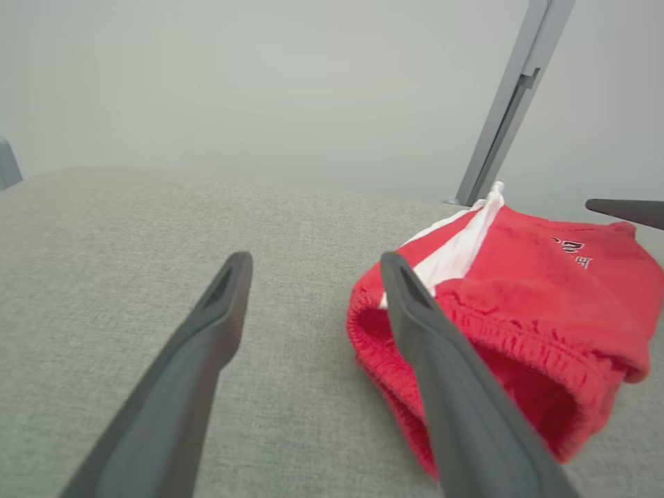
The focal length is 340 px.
the point at (67, 56) behind the point at (2, 325) (depth) (millimeters) = 399
the point at (409, 118) distance from lens (millimeters) = 628
the point at (241, 270) or the point at (619, 86) farther away = point at (619, 86)
camera depth of the point at (593, 137) (millimeters) = 630
the point at (241, 270)–the point at (593, 137) distance (millimeters) = 779
the point at (469, 111) camera distance (millimeters) = 614
dist the point at (2, 325) to the point at (619, 86) (millimeters) = 864
